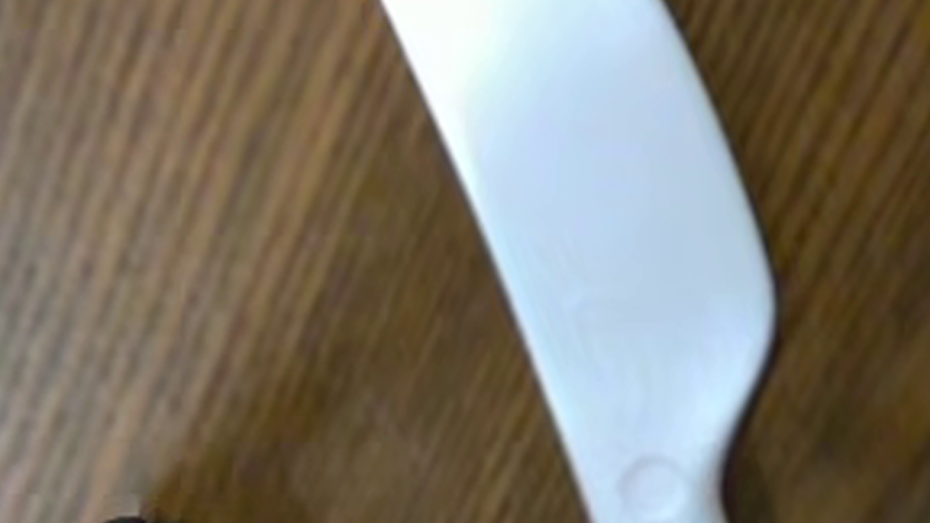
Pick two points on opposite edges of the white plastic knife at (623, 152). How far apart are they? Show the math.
Actual size ≈ 2.2 cm
Endpoints: (475, 212), (711, 117)
Size in pixels = √((711 − 475)² + (212 − 117)²) = 254 px
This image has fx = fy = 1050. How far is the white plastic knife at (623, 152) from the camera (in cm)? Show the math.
Depth = focal length × actual size ÷ size in pixels = 1050 × 2.2 ÷ 254 = 9.1 cm
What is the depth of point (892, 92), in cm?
9.4
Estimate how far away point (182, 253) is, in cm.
8.9
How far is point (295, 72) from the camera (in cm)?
8.7
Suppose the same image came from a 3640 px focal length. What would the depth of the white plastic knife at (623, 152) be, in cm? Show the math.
Depth = focal length × actual size ÷ size in pixels = 3640 × 2.2 ÷ 254 = 31.5 cm
